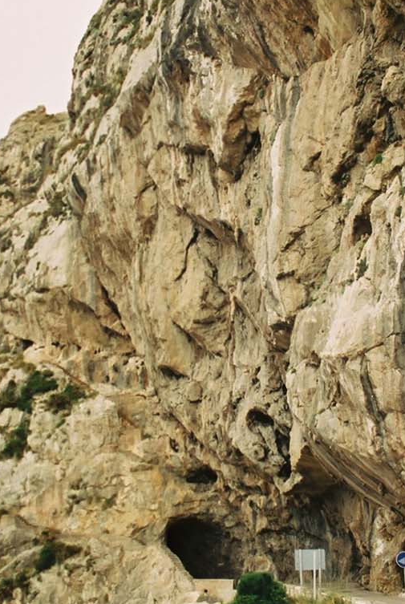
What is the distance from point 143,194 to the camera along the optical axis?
158 ft

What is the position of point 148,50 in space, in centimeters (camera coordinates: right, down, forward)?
(-279, -1311, 4848)

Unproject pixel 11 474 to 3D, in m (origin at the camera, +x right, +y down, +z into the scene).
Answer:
(-9.85, 8.89, 49.18)

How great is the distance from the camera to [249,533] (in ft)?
152

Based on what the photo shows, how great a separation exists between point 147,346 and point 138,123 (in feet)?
38.2

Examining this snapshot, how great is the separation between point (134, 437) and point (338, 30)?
25049 millimetres

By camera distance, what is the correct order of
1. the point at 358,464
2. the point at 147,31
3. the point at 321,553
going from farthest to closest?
the point at 147,31, the point at 358,464, the point at 321,553

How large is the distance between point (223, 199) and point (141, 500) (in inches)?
635

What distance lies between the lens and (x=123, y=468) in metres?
47.9

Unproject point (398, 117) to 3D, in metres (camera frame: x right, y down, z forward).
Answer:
(6.62, -6.22, 31.19)

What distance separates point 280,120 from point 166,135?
1062 centimetres

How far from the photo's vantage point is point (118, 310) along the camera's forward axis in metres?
54.2

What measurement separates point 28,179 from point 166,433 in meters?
28.0

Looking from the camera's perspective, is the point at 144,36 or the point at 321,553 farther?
the point at 144,36

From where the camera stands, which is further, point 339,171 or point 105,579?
point 105,579

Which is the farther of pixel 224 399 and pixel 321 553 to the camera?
pixel 224 399

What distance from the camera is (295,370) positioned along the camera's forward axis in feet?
111

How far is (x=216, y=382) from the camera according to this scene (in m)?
44.4

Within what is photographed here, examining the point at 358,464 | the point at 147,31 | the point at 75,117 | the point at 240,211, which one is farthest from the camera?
the point at 75,117

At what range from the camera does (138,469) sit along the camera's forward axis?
1885 inches

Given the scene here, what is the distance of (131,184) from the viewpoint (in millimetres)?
48695

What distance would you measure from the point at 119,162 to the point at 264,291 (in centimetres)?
1604

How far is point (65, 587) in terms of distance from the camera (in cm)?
4334
